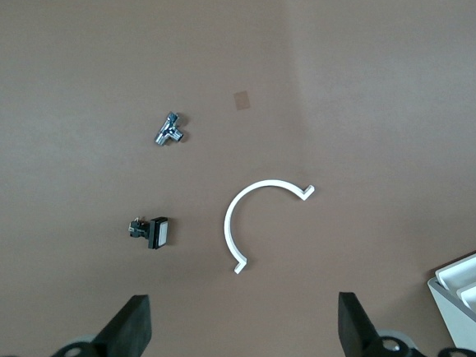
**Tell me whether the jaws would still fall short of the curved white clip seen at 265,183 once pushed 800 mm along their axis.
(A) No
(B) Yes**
A

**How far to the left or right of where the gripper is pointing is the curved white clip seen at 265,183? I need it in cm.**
1.0 cm right

